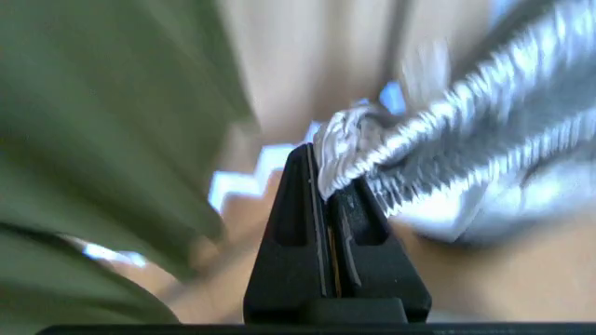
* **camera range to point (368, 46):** 771 millimetres
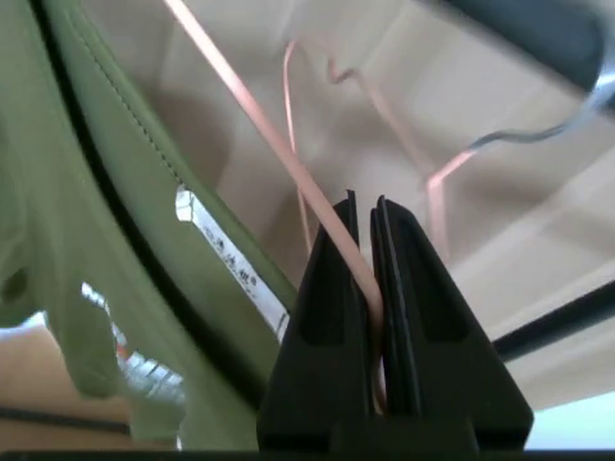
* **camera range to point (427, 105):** 441 millimetres
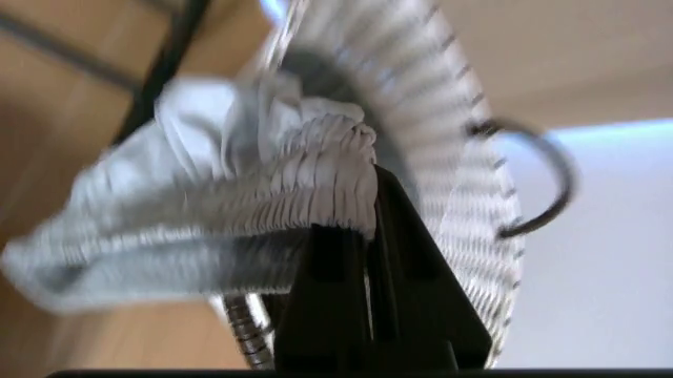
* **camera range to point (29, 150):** 479 millimetres
